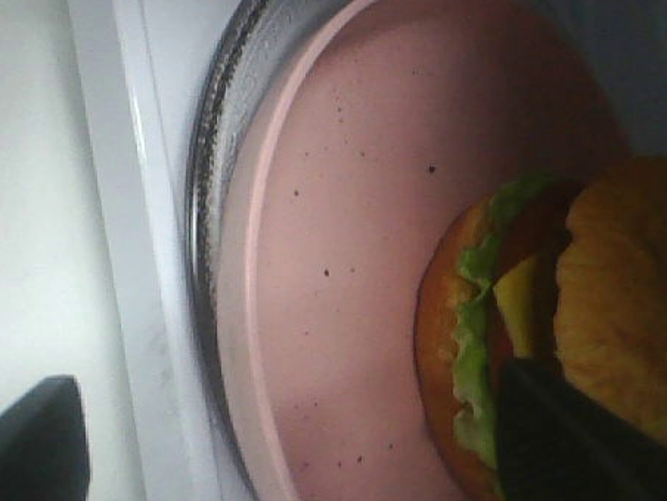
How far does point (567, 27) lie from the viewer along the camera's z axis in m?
0.344

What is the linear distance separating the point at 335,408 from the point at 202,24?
117 millimetres

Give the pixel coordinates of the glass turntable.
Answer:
(216, 164)

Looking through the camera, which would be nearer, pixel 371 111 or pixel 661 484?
pixel 661 484

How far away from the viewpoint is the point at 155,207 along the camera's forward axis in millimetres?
193

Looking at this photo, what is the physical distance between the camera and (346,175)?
229 millimetres

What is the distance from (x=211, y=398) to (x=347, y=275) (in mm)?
56

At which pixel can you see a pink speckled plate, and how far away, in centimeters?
(371, 194), 23.5 centimeters

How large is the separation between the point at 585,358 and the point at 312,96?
10.4 centimetres

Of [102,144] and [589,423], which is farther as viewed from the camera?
[102,144]

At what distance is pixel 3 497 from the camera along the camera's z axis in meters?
0.094

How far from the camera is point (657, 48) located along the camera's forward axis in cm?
35.3

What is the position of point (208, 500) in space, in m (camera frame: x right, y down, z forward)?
(-0.033, 0.066, 0.196)

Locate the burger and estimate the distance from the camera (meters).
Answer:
(614, 327), 0.196 meters

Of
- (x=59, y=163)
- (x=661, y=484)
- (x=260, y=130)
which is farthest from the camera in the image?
(x=59, y=163)

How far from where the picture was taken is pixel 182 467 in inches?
7.72

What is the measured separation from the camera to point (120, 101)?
19.5 cm

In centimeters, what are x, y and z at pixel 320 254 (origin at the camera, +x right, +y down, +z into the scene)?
(-0.4, 0.1, 21.9)

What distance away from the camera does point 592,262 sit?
20.4 centimetres

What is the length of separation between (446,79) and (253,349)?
13.8cm
